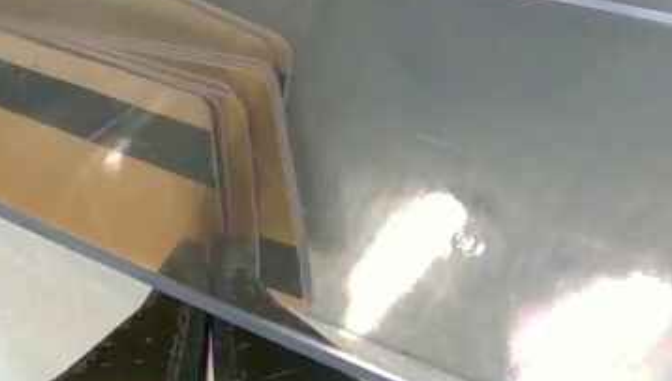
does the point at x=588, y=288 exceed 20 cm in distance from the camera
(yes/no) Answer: no
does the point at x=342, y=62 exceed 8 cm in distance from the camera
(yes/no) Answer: yes
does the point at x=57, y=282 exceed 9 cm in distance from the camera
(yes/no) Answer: yes
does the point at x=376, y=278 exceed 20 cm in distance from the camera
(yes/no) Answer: no
